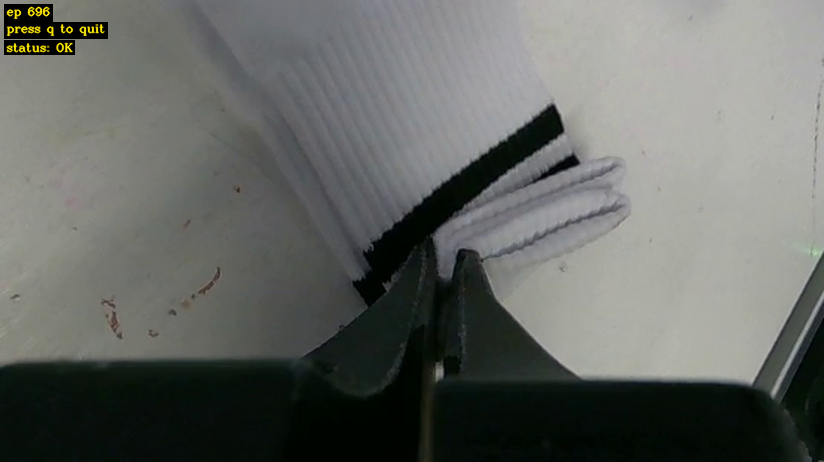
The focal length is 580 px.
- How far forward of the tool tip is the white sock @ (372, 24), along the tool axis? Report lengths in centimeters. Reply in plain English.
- The gripper's remaining advance to be level with the white sock @ (372, 24) is 4.0 cm.
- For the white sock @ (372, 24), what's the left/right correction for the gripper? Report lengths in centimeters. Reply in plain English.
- Compared with the fingertips, the white sock @ (372, 24) sits off to the side by 1.9 cm to the left.
